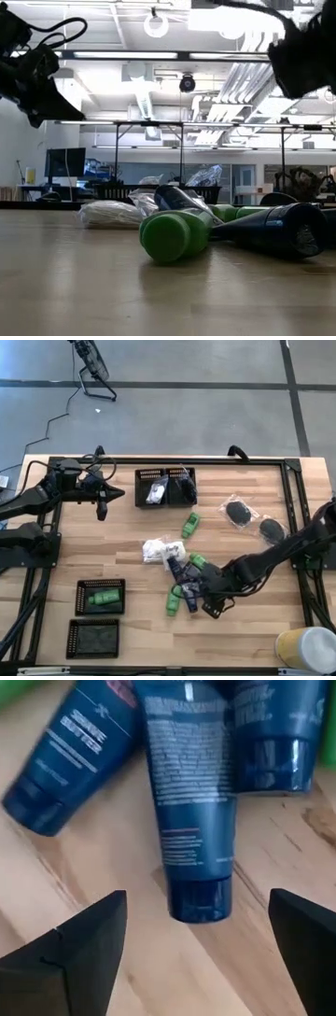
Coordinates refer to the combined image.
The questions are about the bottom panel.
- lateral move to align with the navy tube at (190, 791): 0.5 cm left.
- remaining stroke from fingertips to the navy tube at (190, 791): 1.8 cm.
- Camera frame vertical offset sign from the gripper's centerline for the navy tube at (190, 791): Up.
